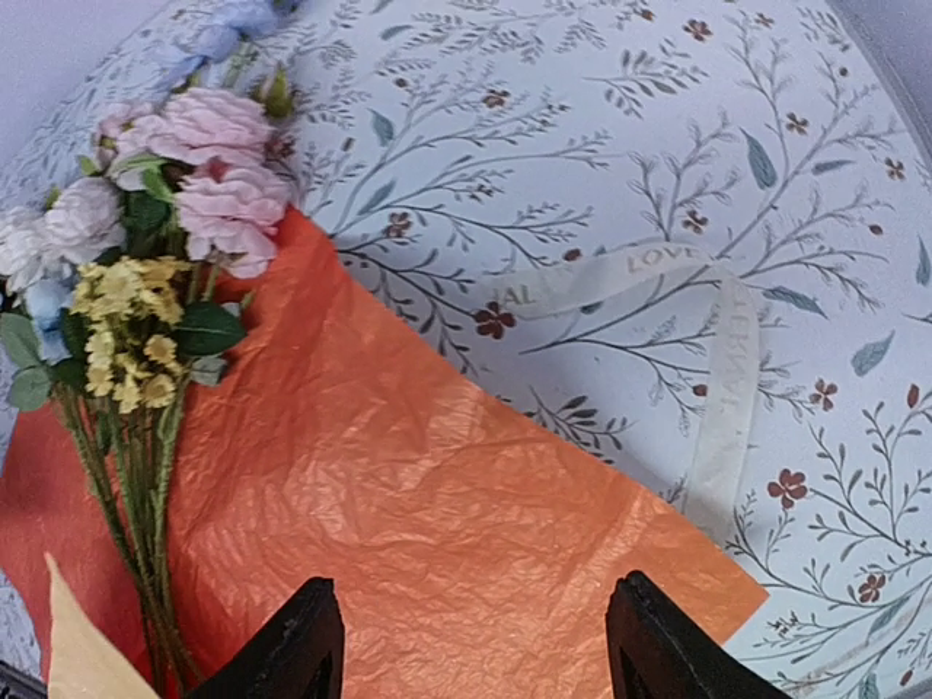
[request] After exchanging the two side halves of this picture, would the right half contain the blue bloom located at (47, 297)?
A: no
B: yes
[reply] B
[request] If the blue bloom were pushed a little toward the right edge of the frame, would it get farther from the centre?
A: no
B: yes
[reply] A
